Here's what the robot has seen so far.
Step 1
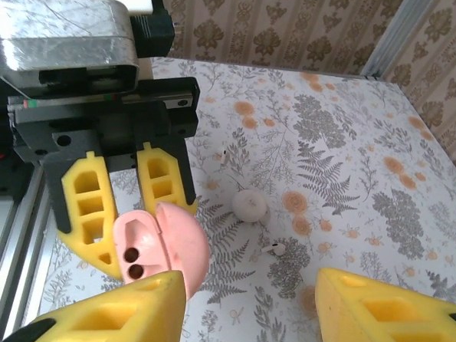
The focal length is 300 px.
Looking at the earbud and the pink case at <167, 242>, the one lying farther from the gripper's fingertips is the earbud.
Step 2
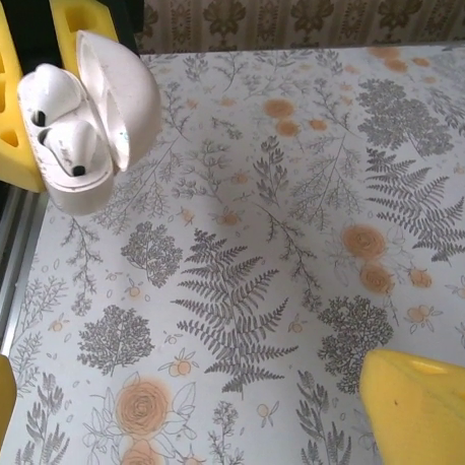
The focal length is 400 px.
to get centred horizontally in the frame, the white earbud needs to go right.
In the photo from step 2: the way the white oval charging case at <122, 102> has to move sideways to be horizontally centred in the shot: right.
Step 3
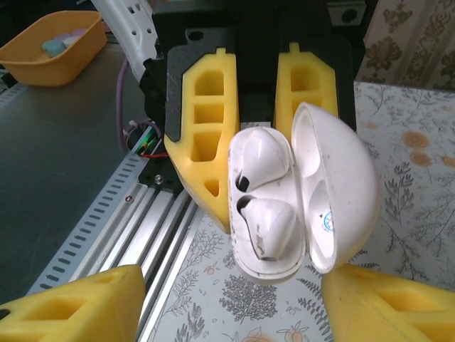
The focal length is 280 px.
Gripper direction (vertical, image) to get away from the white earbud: down.
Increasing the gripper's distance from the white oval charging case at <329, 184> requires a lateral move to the left.
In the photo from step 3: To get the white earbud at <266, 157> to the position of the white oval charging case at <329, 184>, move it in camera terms 1.3 cm right, 0.7 cm down and 1.5 cm back.
